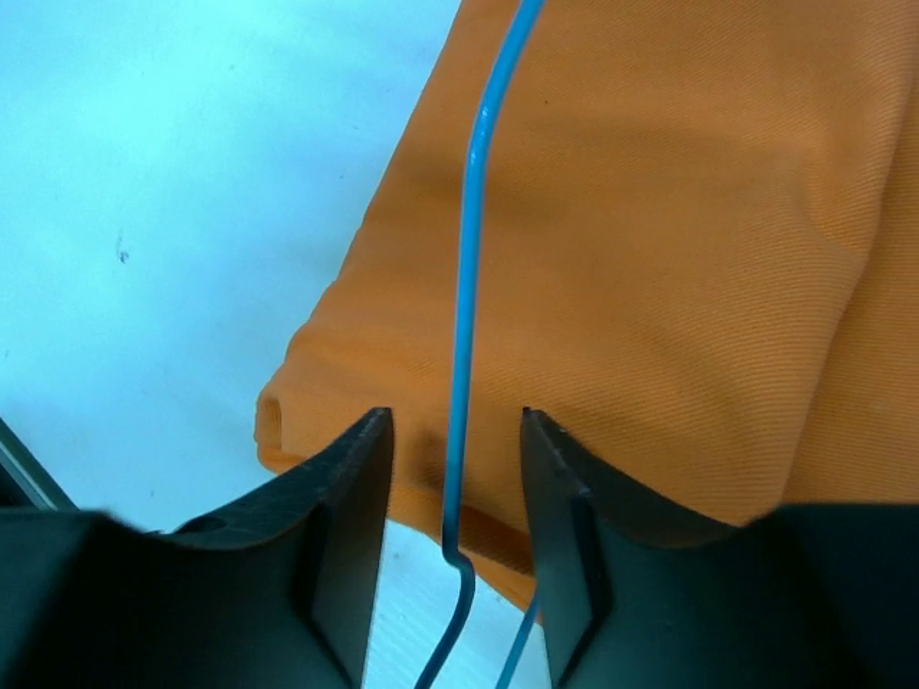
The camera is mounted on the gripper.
How far is the cloth near x=700, y=290 from the end of the gripper fingers? Tell me briefly.
Answer:
Around 7.8cm to the cloth near x=700, y=290.
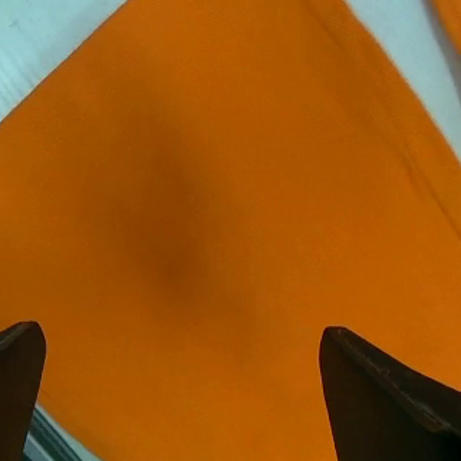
How far is the cloth near x=226, y=183 from the end of the gripper fingers? Tell me briefly.
Answer:
Around 12.1cm to the cloth near x=226, y=183.
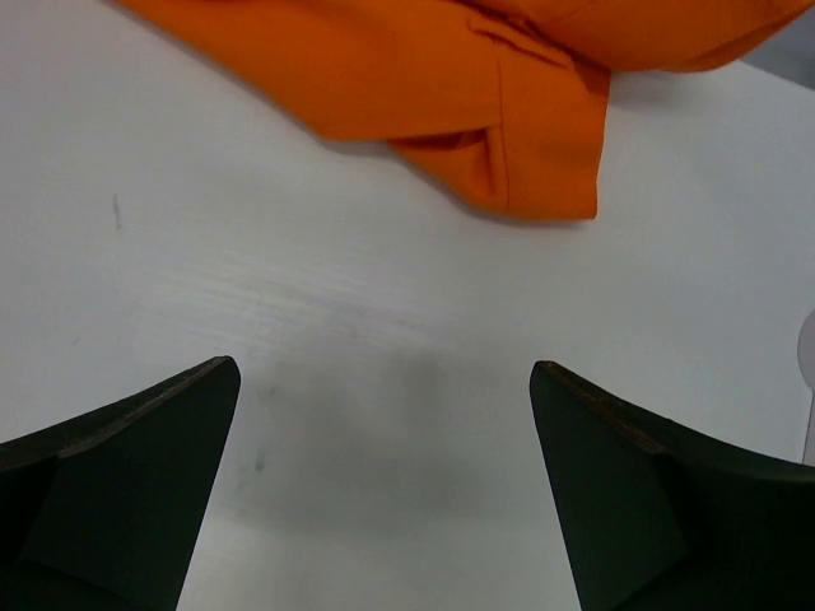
How far is the cloth near x=485, y=92 from the end of the gripper fingers? Tell me briefly.
Answer:
Around 14.9cm to the cloth near x=485, y=92.
